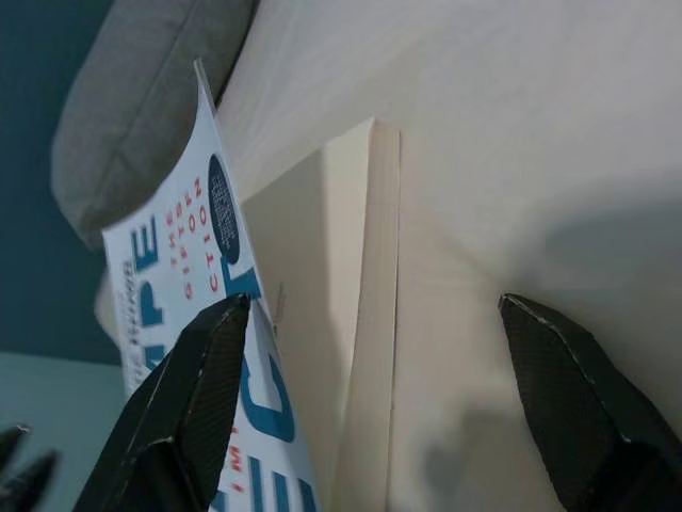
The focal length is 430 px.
Between the point at x=329, y=196 and the point at x=645, y=52, the one more in the foreground is the point at x=645, y=52.
Between the point at x=542, y=462 and the point at x=373, y=132, the one more in the foreground is the point at x=542, y=462.
Between the point at x=416, y=139 and the point at x=411, y=289, the one more in the foreground is the point at x=411, y=289.
Going straight from the point at x=416, y=139 to the point at x=329, y=196 covers 4 centimeters.
The point at x=174, y=409 lies at roughly 7 centimeters from the camera.
